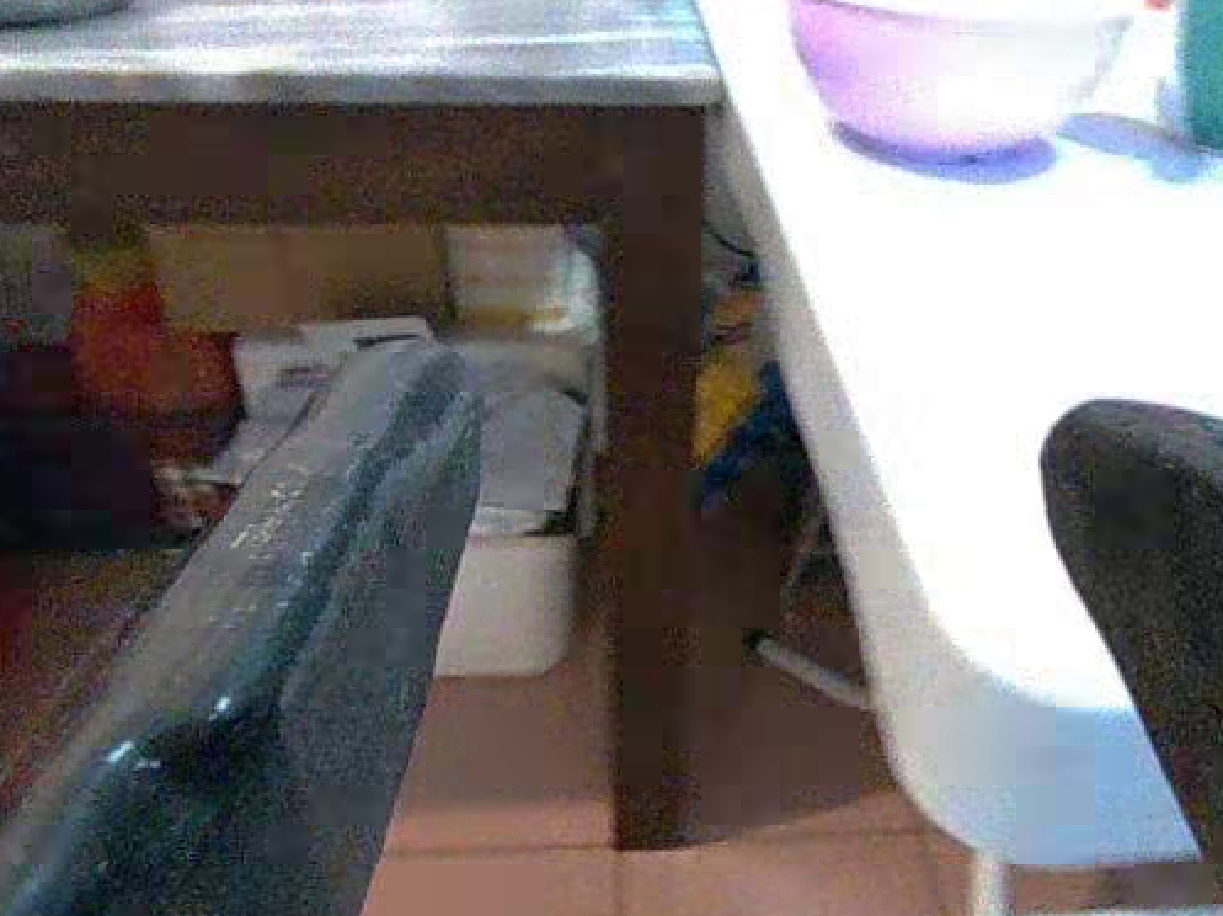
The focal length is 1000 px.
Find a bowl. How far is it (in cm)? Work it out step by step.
Location: (943, 57)
Endpoints: (803, 59), (1113, 59)
Size in pixels = 1113 - 803 = 310 px
Real size ~ 11.8 cm
Distance from the camera = focal length * real size / size in pixels = 1000 * 11.8 / 310 = 38.1 cm
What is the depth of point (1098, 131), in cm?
46.8
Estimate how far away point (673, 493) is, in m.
0.720
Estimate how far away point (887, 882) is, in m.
0.909
